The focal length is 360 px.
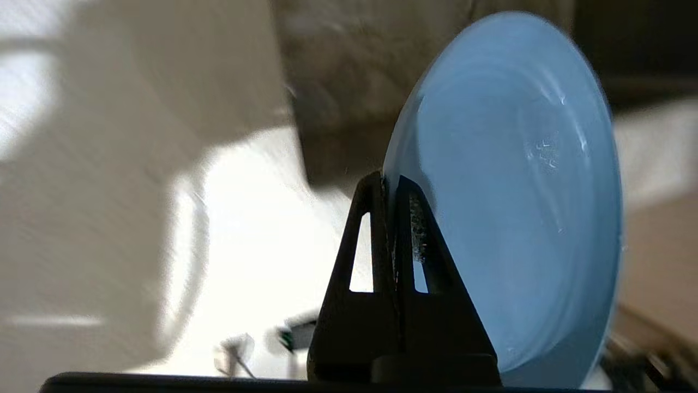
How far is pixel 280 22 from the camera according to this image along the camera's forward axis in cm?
23.1

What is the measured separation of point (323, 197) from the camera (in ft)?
0.925

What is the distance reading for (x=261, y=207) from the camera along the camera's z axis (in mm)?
266

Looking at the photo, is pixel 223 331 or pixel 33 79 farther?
pixel 223 331

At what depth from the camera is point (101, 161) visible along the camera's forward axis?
21.9cm

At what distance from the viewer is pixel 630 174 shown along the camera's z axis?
1.361ft

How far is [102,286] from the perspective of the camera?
0.240 metres

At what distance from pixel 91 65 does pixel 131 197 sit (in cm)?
8.1

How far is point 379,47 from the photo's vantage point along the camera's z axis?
26.5cm

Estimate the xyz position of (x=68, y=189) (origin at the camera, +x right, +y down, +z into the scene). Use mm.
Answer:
(-176, -7, 220)

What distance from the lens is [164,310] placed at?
0.258 m

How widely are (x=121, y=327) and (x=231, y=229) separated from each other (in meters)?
0.102

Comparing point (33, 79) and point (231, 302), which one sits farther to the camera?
point (231, 302)

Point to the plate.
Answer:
[507, 191]

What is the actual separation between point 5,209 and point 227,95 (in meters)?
0.149

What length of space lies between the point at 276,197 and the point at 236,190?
2.9 centimetres

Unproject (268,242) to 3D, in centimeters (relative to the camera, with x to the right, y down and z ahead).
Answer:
(-6.3, 3.2, 27.5)
